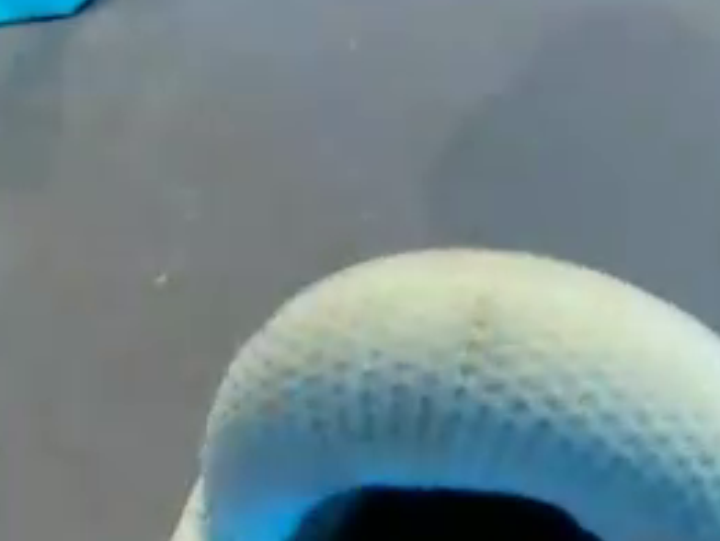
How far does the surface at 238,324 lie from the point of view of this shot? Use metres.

0.151 m or so.

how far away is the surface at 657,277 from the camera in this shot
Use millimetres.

152 mm or so.

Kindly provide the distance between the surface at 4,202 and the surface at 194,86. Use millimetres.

Roughly 74 mm.

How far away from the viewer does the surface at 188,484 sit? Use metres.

Close to 0.135 m.

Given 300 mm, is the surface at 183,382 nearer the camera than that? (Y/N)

Y

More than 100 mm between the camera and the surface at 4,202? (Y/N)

Y

